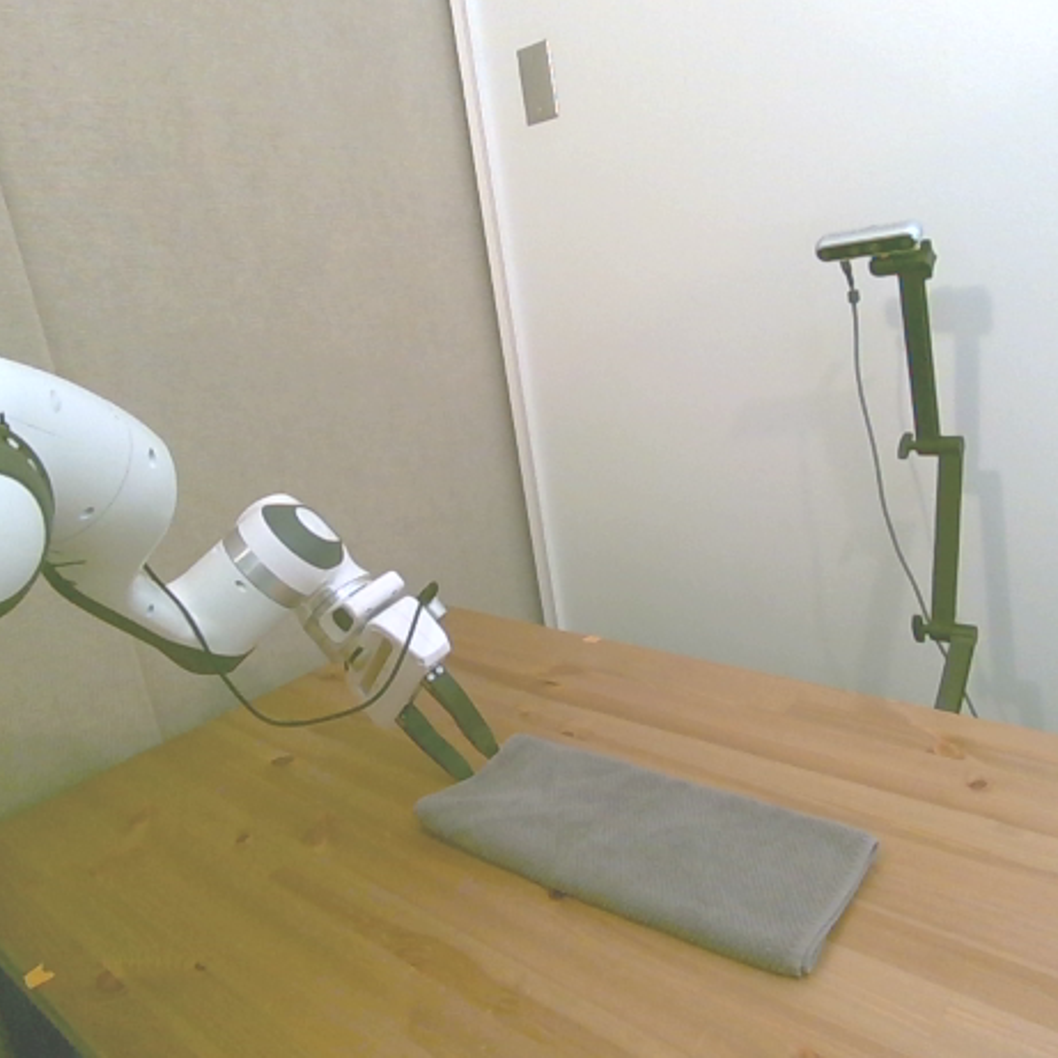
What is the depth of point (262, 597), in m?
0.829
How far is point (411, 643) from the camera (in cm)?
84.6
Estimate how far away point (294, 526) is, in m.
0.837
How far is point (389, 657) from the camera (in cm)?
89.2
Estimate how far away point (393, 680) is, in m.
0.909
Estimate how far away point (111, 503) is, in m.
0.623
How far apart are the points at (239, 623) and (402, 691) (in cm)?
17.4
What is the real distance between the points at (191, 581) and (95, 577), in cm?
15.4
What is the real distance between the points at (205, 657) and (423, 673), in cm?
19.8
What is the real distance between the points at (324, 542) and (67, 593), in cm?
22.5
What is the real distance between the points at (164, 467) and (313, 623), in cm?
28.6
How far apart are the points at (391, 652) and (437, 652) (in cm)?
5.7
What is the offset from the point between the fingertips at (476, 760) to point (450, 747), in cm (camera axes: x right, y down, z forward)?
-3.1, -0.4, 3.9
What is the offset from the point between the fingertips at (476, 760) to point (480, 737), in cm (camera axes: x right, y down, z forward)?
0.9, -3.3, -3.8
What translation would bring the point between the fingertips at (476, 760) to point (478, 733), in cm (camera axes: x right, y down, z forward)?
0.7, -3.7, -3.7
